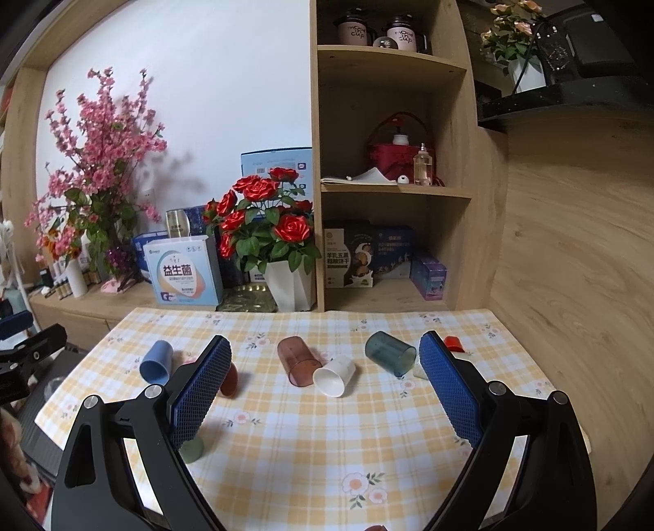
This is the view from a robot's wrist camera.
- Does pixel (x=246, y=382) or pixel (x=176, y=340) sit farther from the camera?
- Pixel (x=176, y=340)
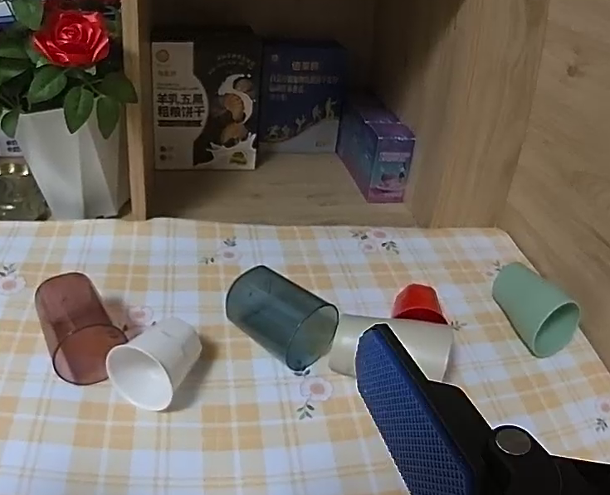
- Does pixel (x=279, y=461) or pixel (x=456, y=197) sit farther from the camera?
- Pixel (x=456, y=197)
